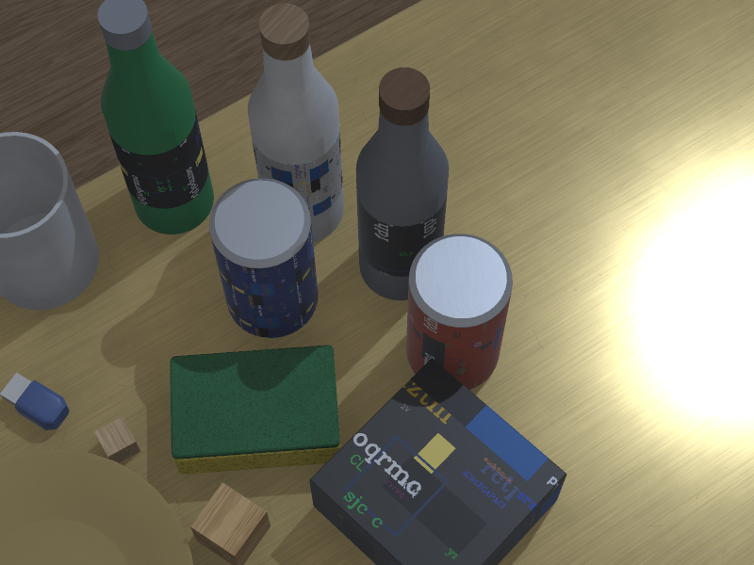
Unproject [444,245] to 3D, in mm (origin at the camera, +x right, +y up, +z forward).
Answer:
(43, 24, 901)

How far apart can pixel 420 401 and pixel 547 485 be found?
0.098m

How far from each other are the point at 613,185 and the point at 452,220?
0.125 metres

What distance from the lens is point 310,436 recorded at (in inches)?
36.73

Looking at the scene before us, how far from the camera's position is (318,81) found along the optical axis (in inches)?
35.30

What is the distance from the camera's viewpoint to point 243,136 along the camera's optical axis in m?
1.079

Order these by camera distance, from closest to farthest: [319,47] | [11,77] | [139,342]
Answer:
[139,342] → [11,77] → [319,47]

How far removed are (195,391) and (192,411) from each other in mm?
15

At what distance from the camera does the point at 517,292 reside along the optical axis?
1.021 metres

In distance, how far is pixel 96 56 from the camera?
1.494 m

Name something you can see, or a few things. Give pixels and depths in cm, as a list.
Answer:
- box (436, 478): 89.9 cm
- bottle (297, 119): 89.9 cm

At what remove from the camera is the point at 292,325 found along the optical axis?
99.2 cm

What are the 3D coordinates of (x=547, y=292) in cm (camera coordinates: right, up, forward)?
(12.3, -0.7, 102.1)

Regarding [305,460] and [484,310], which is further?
[305,460]

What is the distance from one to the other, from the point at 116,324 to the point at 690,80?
1.573 ft

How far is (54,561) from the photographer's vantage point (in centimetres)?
93.3

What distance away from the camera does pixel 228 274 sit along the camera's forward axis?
92.7 cm

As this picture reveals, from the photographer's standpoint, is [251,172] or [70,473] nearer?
[70,473]
